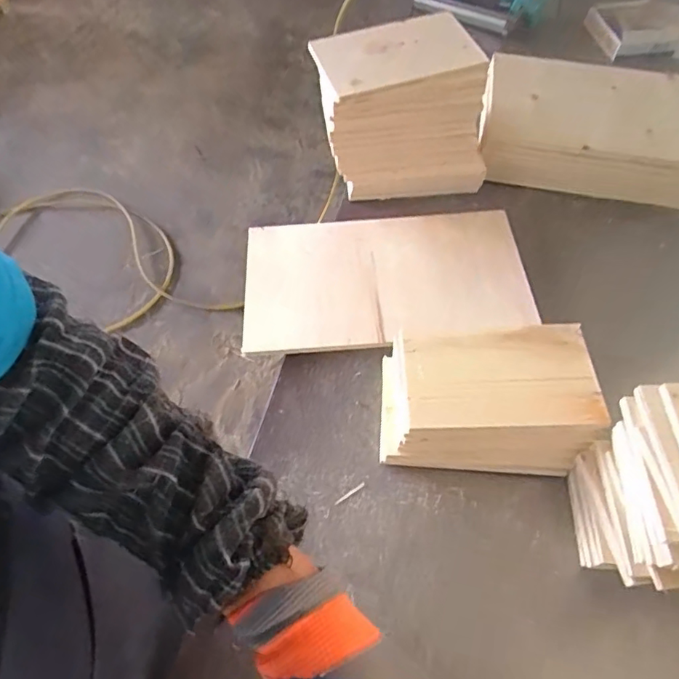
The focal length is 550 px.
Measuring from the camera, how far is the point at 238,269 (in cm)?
165.6

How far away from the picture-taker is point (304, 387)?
61.4 cm

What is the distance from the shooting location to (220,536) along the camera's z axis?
29.0cm

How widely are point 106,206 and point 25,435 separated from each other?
171.7 centimetres

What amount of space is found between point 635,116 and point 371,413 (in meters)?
0.561

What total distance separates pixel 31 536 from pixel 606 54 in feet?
3.796

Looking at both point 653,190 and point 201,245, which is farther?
point 201,245

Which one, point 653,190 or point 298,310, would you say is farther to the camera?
point 653,190

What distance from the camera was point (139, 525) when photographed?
32.0cm

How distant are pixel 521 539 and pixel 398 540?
0.391 feet

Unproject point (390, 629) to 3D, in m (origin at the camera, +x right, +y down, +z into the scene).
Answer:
(0.045, 0.253, 0.480)

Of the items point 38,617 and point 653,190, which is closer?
point 38,617

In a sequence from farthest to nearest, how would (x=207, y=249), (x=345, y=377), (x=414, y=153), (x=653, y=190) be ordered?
(x=207, y=249)
(x=653, y=190)
(x=414, y=153)
(x=345, y=377)

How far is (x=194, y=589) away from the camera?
29.4 centimetres

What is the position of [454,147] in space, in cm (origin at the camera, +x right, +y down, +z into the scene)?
(14.8, -24.7, 70.8)

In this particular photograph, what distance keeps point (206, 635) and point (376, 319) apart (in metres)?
0.370

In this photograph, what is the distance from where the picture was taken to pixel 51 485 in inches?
12.58

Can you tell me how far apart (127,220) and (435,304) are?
144.5cm

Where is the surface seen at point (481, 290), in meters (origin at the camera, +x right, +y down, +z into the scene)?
(0.174, -0.060, 0.674)

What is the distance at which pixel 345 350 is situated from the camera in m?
0.631

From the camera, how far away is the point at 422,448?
0.526m

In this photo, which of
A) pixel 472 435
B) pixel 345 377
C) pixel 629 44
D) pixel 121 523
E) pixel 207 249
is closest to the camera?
pixel 121 523

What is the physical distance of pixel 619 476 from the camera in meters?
0.476
